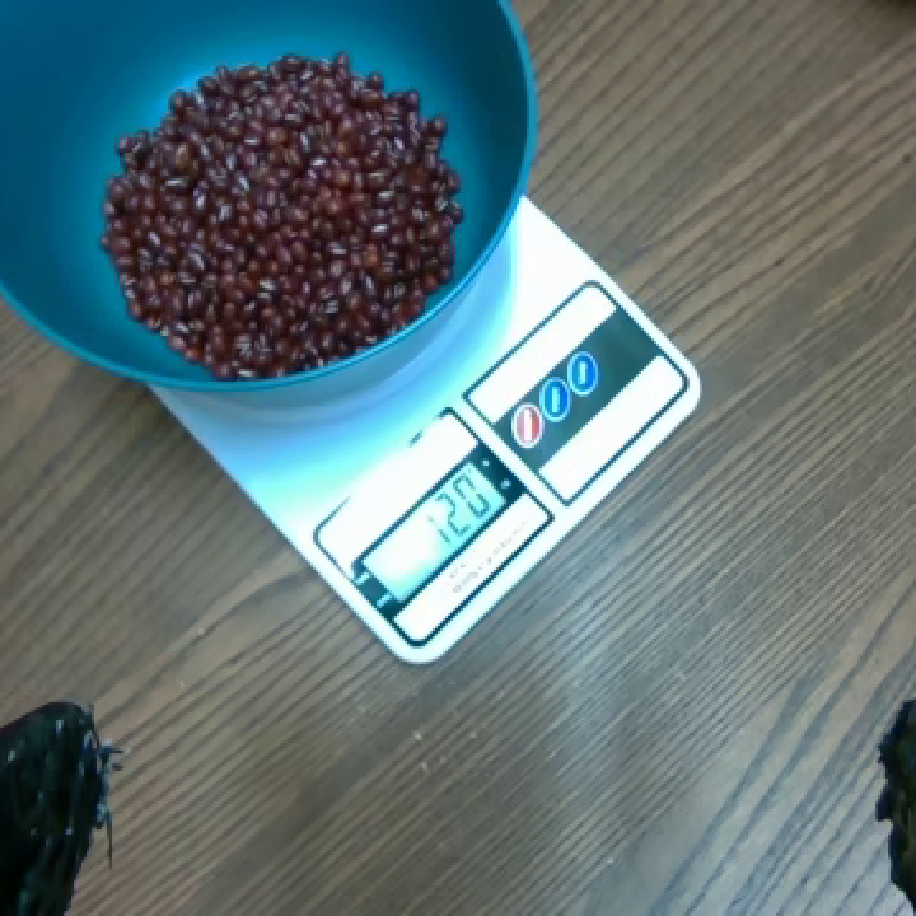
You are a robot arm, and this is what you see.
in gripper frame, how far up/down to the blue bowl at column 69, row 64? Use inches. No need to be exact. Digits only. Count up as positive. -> 3
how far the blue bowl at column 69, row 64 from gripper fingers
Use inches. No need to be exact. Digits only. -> 11
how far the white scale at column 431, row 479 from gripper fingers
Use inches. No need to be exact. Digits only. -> 8
